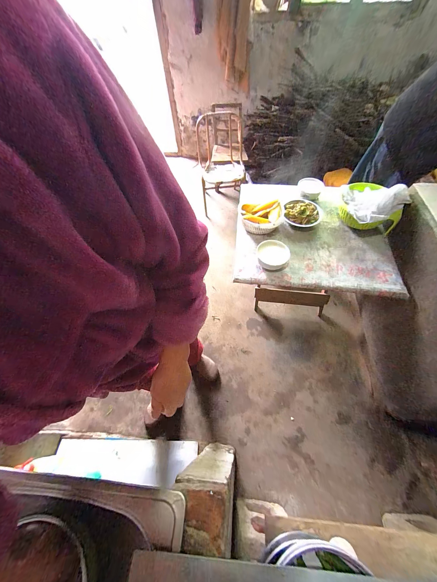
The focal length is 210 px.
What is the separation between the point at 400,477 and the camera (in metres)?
0.933

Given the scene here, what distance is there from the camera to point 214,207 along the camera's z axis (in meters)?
1.836

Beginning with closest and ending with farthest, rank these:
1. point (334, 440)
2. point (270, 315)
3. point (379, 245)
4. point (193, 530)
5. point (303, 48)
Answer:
1. point (193, 530)
2. point (379, 245)
3. point (334, 440)
4. point (270, 315)
5. point (303, 48)

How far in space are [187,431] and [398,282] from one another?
1128mm

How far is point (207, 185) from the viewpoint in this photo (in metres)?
1.649

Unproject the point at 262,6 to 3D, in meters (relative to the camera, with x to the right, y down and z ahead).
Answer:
(0.288, -1.885, 1.397)

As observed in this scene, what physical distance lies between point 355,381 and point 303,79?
2206mm

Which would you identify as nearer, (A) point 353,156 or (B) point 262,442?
(B) point 262,442

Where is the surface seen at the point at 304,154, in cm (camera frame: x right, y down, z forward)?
(66.6, -105.9, 163.5)

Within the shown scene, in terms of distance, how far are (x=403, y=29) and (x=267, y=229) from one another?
1.768m

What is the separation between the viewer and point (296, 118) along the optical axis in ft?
5.000

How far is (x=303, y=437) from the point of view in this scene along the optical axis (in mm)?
1014

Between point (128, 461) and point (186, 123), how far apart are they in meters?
2.569

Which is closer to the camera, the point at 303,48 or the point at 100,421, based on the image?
the point at 100,421

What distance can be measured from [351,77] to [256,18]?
0.768m

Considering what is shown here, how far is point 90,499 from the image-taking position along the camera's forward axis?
0.408 m

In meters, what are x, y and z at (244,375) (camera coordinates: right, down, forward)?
(0.145, 0.467, 1.170)

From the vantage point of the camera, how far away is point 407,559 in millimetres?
485

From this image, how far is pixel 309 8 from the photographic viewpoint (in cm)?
129.1

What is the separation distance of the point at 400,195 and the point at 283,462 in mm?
1244

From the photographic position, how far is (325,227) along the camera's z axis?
982mm

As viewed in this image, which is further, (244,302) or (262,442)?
(244,302)

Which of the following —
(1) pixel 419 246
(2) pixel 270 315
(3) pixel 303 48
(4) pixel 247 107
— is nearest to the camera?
(1) pixel 419 246
